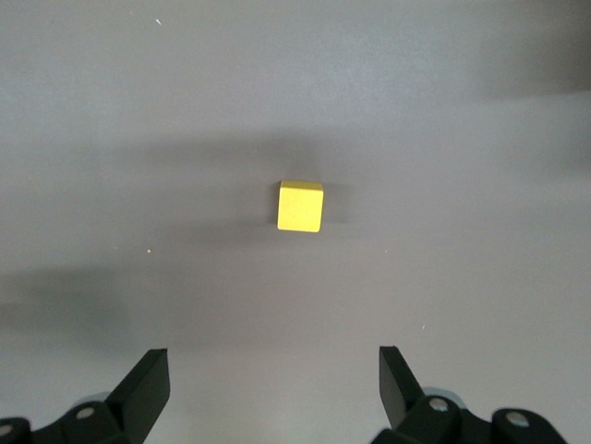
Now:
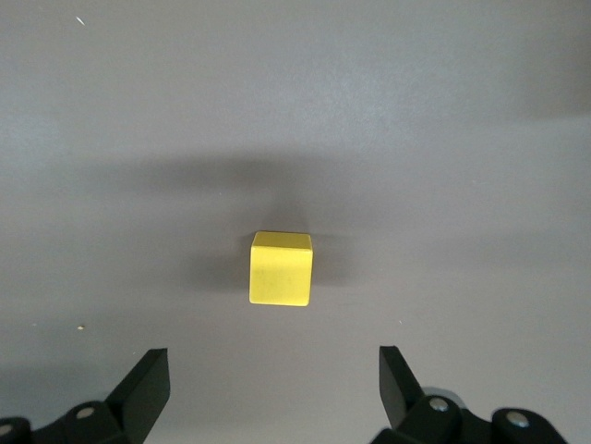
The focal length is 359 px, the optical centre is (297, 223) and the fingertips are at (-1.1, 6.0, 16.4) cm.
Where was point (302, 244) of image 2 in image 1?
[316, 188]
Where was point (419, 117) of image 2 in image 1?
[404, 97]
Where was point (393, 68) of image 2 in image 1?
[385, 60]
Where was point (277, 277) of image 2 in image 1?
[298, 210]
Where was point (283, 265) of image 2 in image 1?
[302, 201]
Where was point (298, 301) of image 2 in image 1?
[312, 228]
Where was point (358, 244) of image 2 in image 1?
[358, 191]
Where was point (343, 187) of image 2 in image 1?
[347, 148]
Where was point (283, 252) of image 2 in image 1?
[302, 192]
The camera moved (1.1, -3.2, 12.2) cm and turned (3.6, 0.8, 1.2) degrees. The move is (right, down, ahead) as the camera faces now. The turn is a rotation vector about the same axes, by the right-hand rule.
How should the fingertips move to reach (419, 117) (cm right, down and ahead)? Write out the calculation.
Same point in image 1: (404, 97)
Lens distortion: small
With the camera's turn undone = (404, 97) rotated by (-3.6, -0.8, -1.2) degrees = (394, 120)
Disparity in x = 394 - 419 = -25 px
Pixels from centre = 394 - 297 = 97 px
Depth = (focal length × move right - pixels from centre × move ahead) / disparity = (359 × 1.1 - 97 × 12.2) / (-25) = (394.9 - 1183.4) / (-25) = -788.5 / (-25) = 31.5 cm
Right of the camera = (x - centre x) × depth / focal length = (419 - 297) × 31.5 / 359 = 10.7 cm
Down from the camera = (y - centre y) × depth / focal length = (117 - 223) × 31.5 / 359 = -9.3 cm
From the fingertips = (right, down, depth) - fingertips = (10.7, -9.3, 31.5) - (-1.1, 6.0, 16.4) = (11.8, -15.3, 15.1) cm
Between the fingers? no
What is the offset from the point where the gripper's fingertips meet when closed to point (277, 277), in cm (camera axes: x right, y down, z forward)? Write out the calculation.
Same point in image 1: (298, 210)
Lens distortion: small
With the camera's turn undone = (298, 210) rotated by (-3.6, -0.8, -1.2) degrees = (293, 233)
Disparity in y = 233 - 277 = -44 px
Pixels from centre = 233 - 223 = 10 px
Depth = (focal length × move down - pixels from centre × move ahead) / disparity = (359 × (-3.2) - 10 × 12.2) / (-44) = (-1148.8 - 122) / (-44) = -1270.8 / (-44) = 28.9 cm
Right of the camera = (x - centre x) × depth / focal length = (277 - 297) × 28.9 / 359 = -1.6 cm
Down from the camera = (y - centre y) × depth / focal length = (277 - 223) × 28.9 / 359 = 4.3 cm
From the fingertips = (right, down, depth) - fingertips = (-1.6, 4.3, 28.9) - (-1.1, 6.0, 16.4) = (-0.5, -1.7, 12.5) cm
Between the fingers? no
